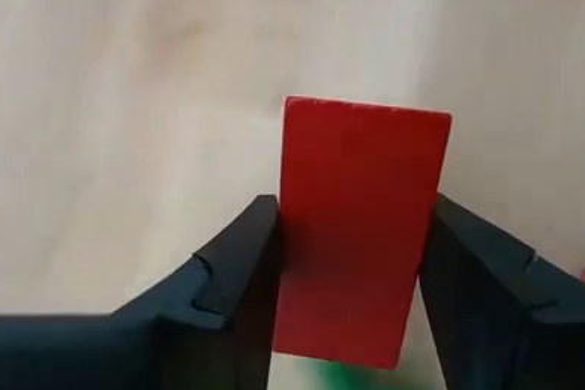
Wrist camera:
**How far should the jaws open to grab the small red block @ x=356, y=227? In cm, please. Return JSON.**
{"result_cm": 2.7}

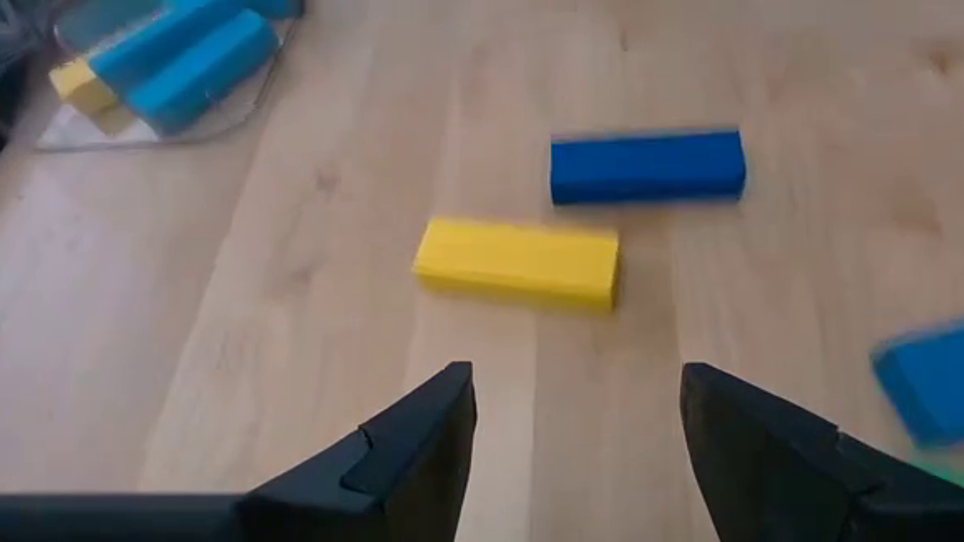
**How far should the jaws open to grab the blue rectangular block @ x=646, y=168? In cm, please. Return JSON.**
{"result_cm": 2.7}

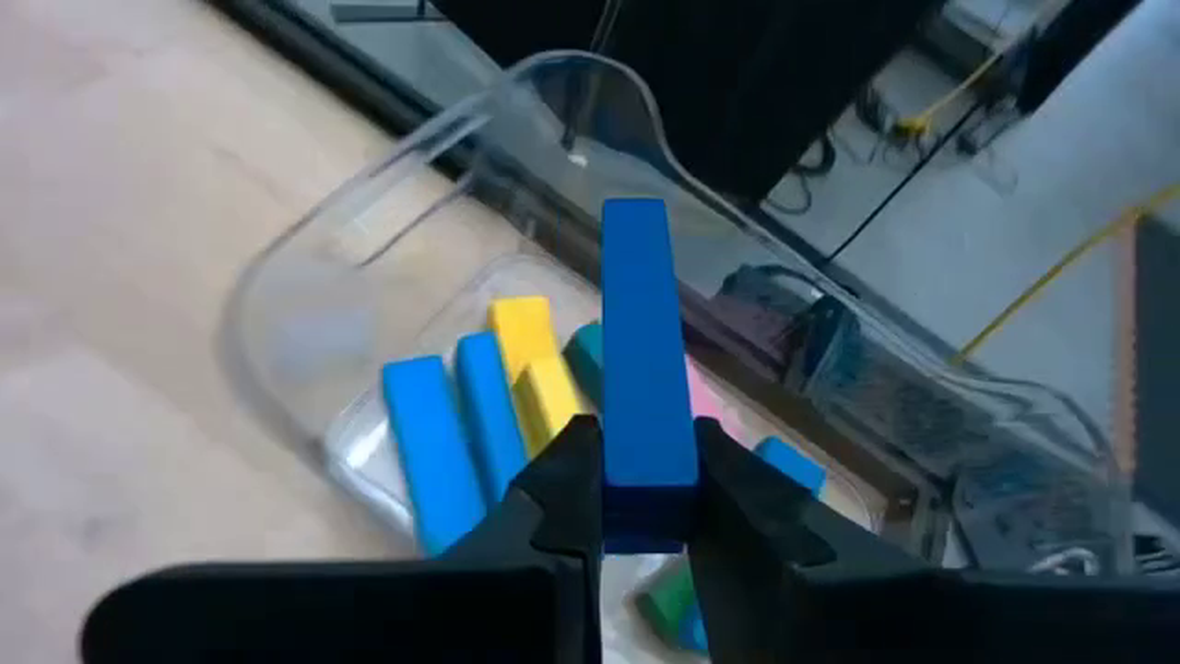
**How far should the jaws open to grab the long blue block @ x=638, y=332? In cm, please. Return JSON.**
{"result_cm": 1.3}

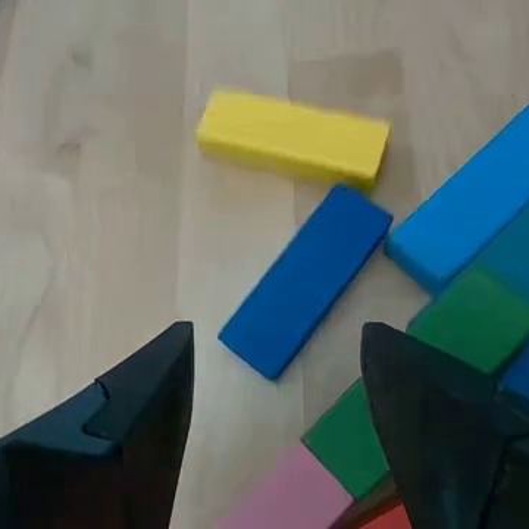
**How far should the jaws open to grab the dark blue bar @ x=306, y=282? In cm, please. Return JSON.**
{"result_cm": 2.5}

